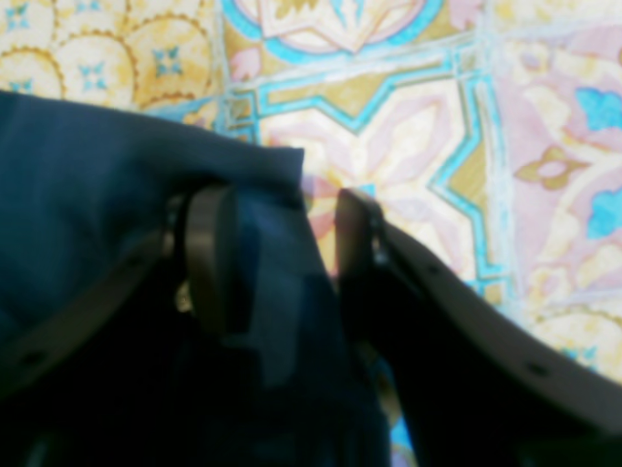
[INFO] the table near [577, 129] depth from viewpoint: 11.5 centimetres
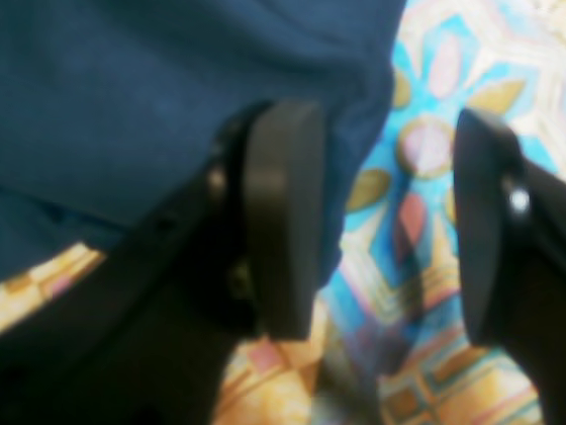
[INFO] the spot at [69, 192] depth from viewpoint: 15.9 centimetres
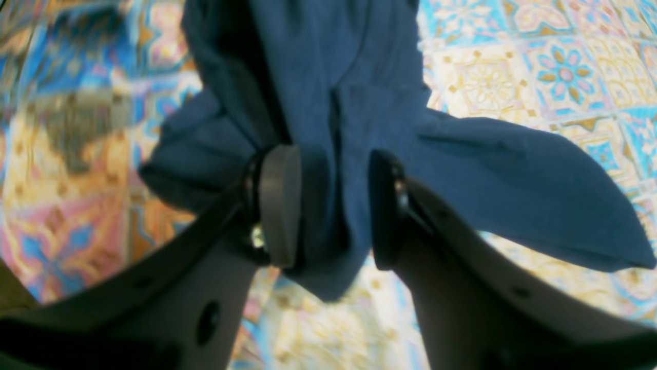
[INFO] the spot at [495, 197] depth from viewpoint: 22.0 centimetres
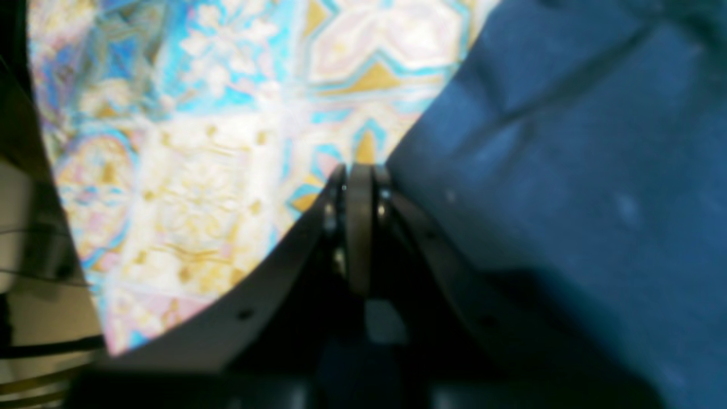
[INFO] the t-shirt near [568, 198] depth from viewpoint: 9.8 centimetres
